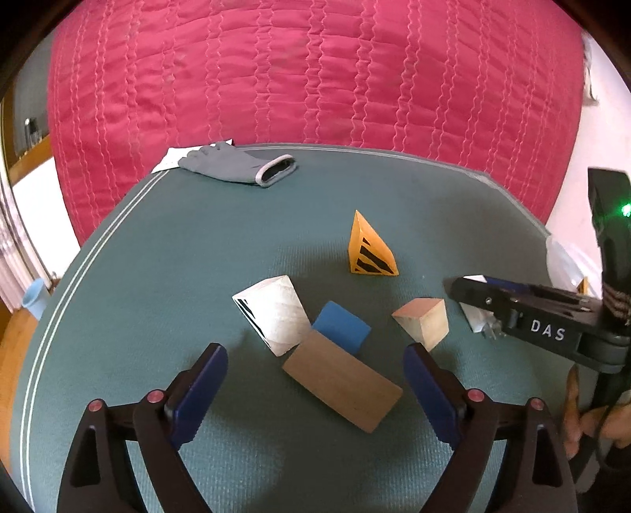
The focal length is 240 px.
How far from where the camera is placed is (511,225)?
303 millimetres

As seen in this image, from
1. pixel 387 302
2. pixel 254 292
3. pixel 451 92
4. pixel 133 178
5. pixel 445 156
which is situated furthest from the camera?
pixel 445 156

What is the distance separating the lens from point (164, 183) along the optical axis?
302 mm

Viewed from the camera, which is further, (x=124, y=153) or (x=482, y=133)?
(x=482, y=133)

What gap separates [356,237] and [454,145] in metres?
0.516

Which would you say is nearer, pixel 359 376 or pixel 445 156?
pixel 359 376

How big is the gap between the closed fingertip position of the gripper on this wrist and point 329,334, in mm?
8

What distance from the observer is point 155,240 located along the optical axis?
8.14 inches

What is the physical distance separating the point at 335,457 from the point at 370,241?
140 mm

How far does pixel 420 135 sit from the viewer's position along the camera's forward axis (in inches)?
17.75

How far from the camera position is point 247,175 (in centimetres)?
27.3

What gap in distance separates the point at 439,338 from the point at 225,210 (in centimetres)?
24.0

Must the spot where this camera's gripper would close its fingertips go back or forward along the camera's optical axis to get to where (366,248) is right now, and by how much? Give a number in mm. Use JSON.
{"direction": "forward", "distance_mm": 43}

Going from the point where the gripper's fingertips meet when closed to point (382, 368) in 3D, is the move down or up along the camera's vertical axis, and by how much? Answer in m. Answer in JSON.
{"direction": "down", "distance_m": 0.021}

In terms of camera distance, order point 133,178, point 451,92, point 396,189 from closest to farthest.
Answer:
1. point 396,189
2. point 451,92
3. point 133,178

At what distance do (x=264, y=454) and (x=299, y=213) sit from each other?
21.9 centimetres

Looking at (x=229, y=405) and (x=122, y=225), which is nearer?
(x=229, y=405)

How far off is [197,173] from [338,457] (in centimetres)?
39.2

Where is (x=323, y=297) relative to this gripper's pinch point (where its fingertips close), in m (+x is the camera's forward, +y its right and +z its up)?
(0.043, 0.005, 0.021)

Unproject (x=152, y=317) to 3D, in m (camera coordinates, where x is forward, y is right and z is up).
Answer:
(0.147, -0.121, -0.029)

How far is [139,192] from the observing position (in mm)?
284

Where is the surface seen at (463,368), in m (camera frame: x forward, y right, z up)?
(0.137, 0.101, -0.063)

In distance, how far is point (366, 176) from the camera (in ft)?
1.118

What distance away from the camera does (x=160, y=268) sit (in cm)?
18.1

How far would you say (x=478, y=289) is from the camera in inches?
5.61

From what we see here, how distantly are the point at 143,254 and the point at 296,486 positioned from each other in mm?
228

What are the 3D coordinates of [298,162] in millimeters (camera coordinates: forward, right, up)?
(360, -30, 185)
